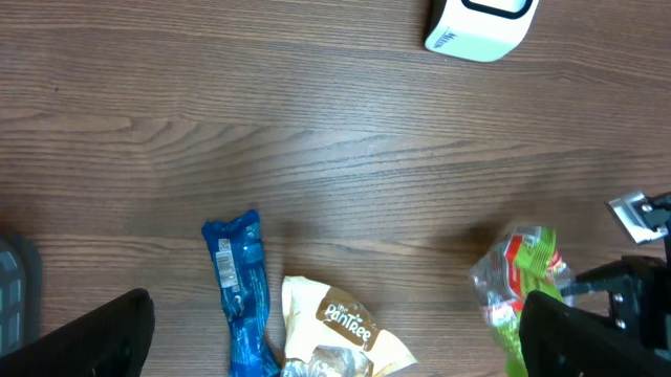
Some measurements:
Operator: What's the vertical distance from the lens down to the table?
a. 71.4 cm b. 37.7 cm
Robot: b
